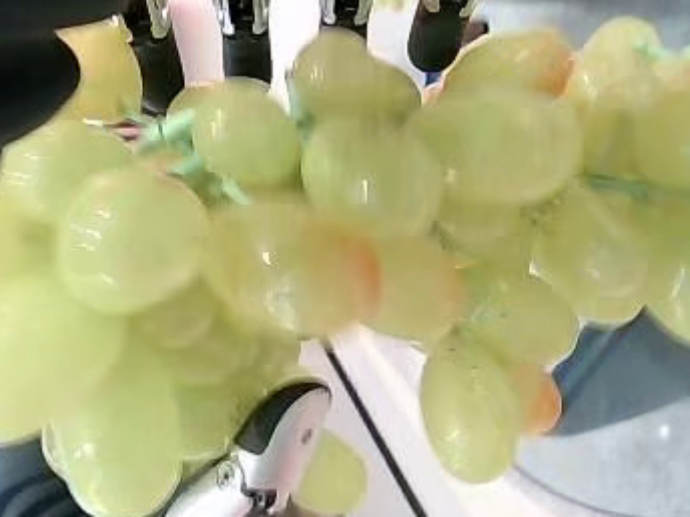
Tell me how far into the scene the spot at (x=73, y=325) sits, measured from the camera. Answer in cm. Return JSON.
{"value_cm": 9.6}
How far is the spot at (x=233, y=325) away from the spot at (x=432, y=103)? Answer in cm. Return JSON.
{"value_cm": 5.7}
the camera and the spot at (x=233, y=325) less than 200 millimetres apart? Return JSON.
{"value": true}
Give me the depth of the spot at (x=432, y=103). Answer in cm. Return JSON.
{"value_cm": 12.2}
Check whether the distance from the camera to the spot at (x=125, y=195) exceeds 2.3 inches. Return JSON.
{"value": true}
